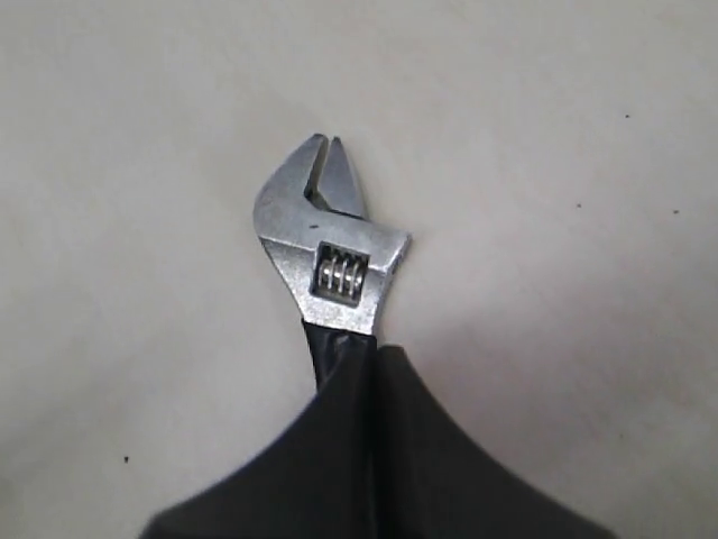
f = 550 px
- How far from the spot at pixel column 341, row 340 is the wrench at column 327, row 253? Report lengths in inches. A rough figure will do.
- Approx. 1 inch
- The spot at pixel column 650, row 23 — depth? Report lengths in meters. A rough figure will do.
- Approx. 0.16 meters
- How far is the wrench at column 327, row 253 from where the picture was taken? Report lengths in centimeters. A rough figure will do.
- Approx. 16 centimeters
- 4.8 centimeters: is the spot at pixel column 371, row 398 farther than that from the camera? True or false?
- True
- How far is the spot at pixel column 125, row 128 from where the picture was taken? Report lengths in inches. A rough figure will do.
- Approx. 7 inches
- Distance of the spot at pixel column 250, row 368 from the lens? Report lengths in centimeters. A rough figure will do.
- Approx. 17 centimeters
